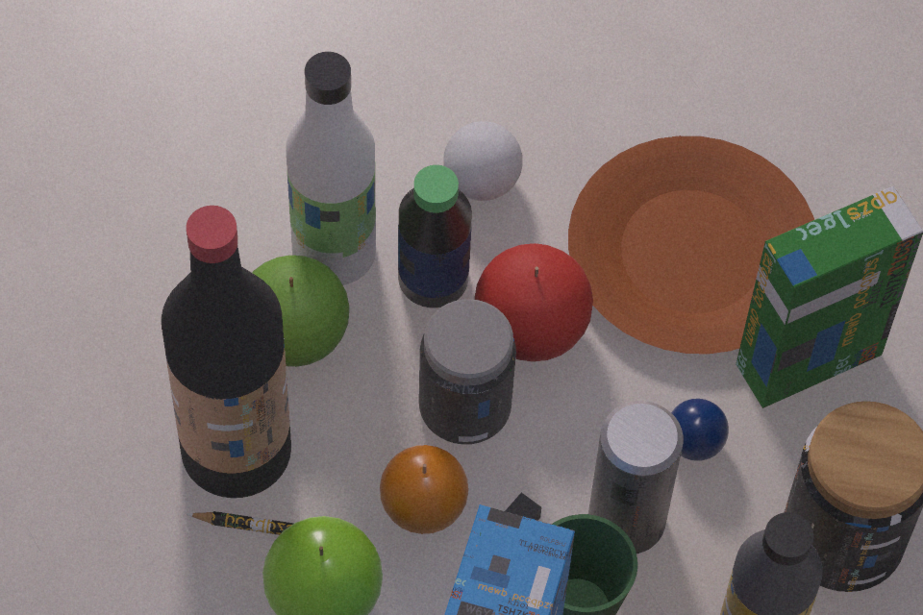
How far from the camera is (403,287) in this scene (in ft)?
6.414

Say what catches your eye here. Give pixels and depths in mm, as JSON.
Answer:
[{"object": "ball", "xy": [701, 429], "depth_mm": 1870}, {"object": "bottle", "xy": [434, 238], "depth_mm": 1875}]

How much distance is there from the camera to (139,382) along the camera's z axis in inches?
75.70

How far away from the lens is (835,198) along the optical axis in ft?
6.586

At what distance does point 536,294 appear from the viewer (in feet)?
6.163

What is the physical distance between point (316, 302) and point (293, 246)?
0.084 metres

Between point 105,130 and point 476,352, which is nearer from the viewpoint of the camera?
point 476,352

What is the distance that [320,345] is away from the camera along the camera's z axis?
6.198ft

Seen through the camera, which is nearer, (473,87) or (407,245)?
(407,245)

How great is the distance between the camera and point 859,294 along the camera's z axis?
72.12 inches

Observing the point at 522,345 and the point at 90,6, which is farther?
the point at 90,6

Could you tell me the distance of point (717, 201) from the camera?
199.9cm

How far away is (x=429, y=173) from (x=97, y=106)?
1.000ft

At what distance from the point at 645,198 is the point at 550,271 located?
0.470 ft

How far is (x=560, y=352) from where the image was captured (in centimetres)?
190.3

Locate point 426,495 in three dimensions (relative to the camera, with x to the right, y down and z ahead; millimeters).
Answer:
(-23, 124, 1830)

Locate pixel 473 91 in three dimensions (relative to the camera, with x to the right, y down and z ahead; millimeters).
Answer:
(9, -160, 2045)

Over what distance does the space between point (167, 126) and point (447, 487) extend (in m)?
0.377
